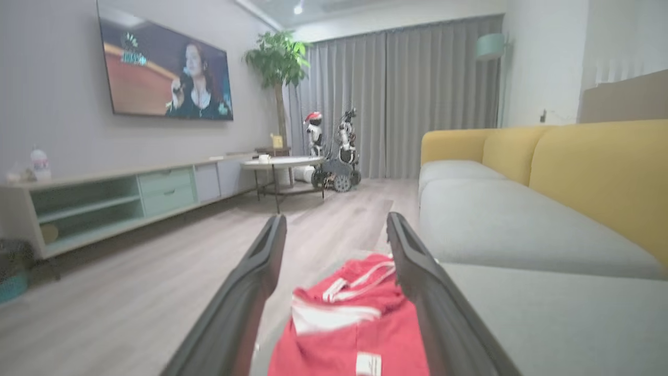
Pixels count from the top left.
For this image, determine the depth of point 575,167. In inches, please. 41.1 in
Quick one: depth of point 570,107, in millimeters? 1620 mm
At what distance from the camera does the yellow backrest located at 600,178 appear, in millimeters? 875 mm
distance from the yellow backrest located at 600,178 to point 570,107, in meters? 1.097 m
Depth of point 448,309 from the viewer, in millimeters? 63 mm
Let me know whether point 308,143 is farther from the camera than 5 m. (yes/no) no
